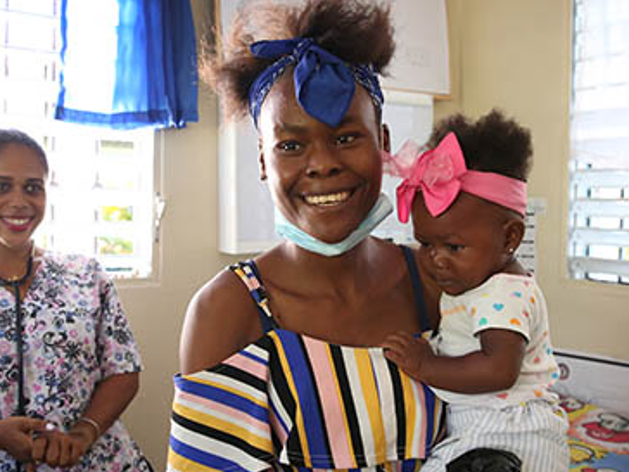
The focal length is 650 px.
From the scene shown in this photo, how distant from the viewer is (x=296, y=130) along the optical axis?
1.16m

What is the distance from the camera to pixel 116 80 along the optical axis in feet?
9.17

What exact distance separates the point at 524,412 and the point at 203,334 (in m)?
0.70

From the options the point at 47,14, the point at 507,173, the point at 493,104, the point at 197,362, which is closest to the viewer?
the point at 197,362

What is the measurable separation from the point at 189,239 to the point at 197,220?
0.34ft

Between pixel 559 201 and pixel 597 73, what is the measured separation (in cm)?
62

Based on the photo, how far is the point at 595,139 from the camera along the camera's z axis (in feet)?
9.71

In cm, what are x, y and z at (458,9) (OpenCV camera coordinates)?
(83, -130, 372)

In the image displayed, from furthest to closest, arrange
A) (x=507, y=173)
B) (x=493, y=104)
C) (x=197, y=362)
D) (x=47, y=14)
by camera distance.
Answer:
(x=493, y=104)
(x=47, y=14)
(x=507, y=173)
(x=197, y=362)

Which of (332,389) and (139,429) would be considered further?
(139,429)

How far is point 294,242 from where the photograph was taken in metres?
1.29

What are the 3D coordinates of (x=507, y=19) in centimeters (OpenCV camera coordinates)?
(103, -115, 345)

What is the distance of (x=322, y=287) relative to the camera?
1288mm

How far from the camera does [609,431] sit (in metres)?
2.66

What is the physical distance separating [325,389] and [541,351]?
56cm

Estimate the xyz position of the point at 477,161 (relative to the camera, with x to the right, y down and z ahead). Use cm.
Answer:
(36, -16, 143)

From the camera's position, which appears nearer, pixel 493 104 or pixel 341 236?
pixel 341 236

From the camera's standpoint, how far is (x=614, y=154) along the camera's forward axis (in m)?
2.87

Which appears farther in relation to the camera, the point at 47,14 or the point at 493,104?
the point at 493,104

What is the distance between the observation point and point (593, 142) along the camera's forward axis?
117 inches

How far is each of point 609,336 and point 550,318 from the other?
0.31 meters

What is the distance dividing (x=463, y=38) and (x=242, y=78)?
2695 millimetres

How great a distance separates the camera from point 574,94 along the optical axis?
3.12 meters
